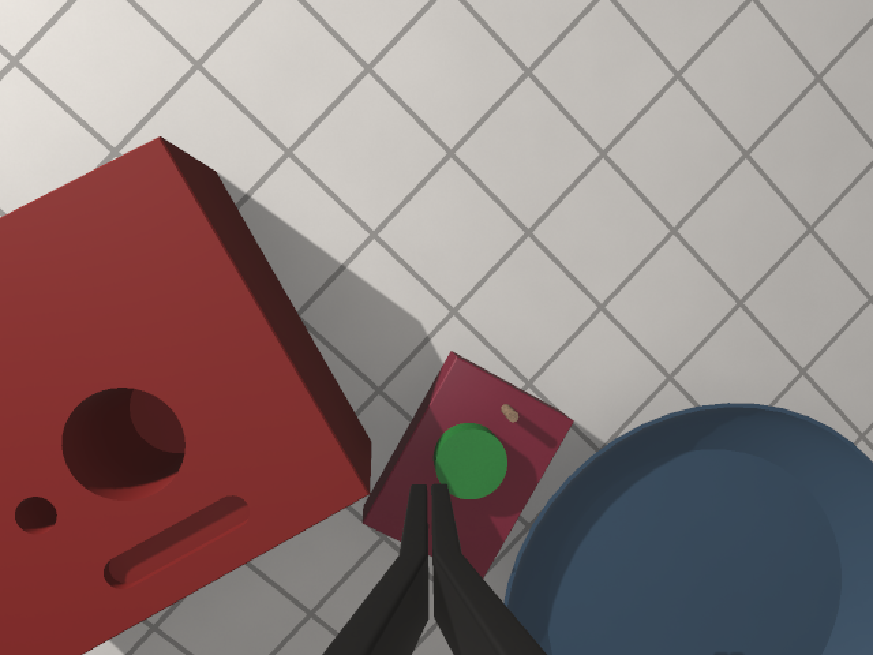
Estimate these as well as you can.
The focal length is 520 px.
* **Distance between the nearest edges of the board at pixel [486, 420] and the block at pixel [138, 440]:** 1.0 centimeters
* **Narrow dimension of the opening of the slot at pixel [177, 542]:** 1.1 centimeters
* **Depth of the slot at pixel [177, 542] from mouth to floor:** 0.3 centimeters
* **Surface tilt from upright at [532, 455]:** 90 deg
